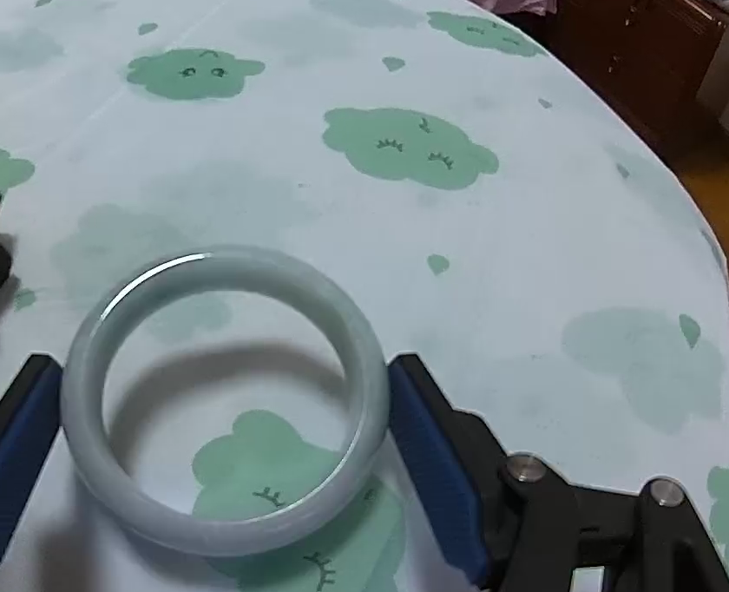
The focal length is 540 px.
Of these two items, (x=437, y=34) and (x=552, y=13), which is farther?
(x=552, y=13)

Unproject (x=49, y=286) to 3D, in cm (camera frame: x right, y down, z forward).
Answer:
(-9.7, -0.1, 14.5)

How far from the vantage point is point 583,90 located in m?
0.251

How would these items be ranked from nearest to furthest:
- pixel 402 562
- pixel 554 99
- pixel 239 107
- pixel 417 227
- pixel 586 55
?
pixel 402 562 < pixel 417 227 < pixel 239 107 < pixel 554 99 < pixel 586 55

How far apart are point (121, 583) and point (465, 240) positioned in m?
0.145

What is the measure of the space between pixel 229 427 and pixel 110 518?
3.8 centimetres

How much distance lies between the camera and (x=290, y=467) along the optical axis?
0.127 meters

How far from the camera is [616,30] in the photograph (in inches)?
46.38

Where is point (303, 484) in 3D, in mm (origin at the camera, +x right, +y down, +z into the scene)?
(-13, 46, 125)

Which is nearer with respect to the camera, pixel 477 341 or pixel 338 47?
pixel 477 341

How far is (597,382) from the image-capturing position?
0.151 metres

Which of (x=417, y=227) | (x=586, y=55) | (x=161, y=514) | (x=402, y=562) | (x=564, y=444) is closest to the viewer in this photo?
(x=161, y=514)

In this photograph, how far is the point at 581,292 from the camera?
0.172 m

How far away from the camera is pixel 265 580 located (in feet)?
0.355

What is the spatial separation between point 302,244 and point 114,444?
0.280ft

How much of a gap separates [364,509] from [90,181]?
147 mm

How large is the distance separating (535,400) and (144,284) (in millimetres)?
110

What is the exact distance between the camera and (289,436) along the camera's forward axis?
13.3cm

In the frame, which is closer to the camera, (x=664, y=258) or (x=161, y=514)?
(x=161, y=514)

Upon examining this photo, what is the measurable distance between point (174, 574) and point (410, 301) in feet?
0.330

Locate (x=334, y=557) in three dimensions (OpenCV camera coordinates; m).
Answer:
(-0.003, 0.061, 0.114)

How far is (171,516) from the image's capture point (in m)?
0.093

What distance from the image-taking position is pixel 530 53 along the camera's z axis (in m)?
0.264
